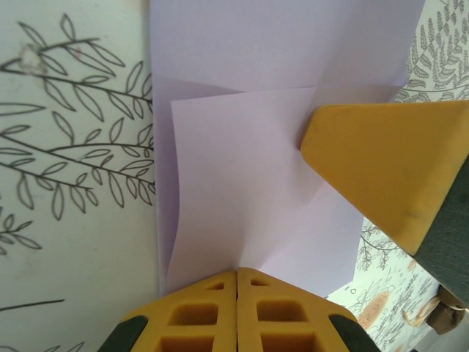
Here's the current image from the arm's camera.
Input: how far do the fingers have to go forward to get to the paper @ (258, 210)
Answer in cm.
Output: About 0.6 cm.
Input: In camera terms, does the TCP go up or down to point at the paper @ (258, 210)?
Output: Up.
